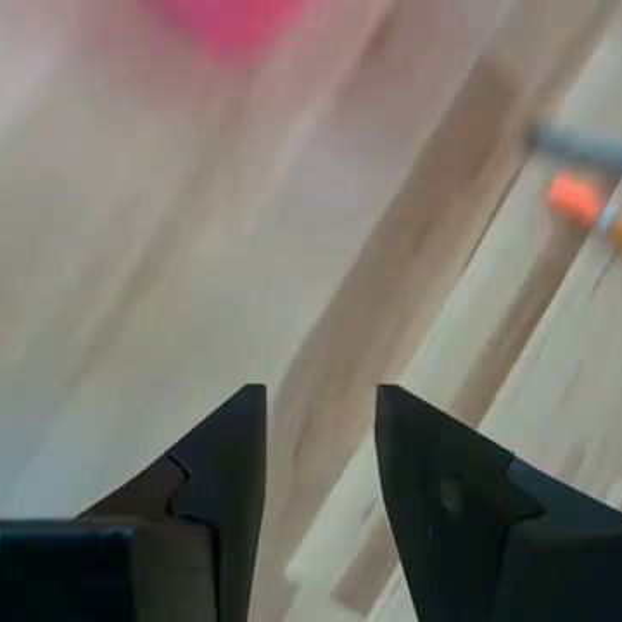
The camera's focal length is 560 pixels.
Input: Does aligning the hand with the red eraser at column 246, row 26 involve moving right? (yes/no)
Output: No.
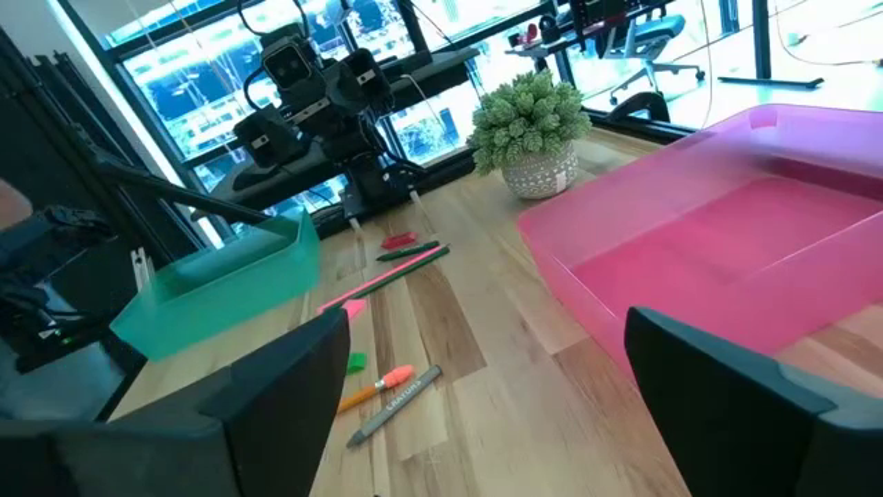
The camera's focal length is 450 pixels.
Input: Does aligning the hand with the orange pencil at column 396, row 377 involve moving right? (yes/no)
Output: No.
